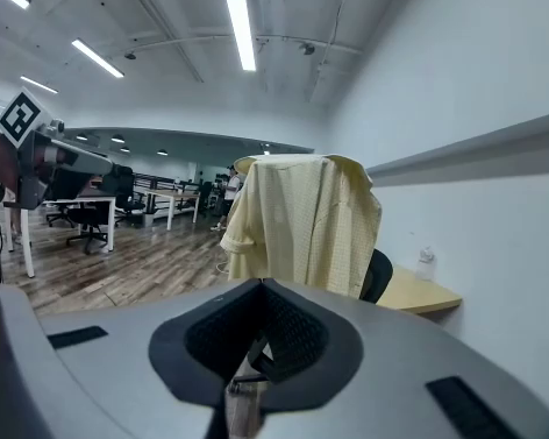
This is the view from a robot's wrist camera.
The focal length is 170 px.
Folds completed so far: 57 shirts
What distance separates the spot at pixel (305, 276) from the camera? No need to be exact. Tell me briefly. Looks like 0.3 metres.
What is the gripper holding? nothing
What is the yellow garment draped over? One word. chair
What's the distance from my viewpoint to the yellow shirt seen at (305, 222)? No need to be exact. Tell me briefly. 0.3 metres.
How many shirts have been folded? 57 shirts
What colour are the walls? white
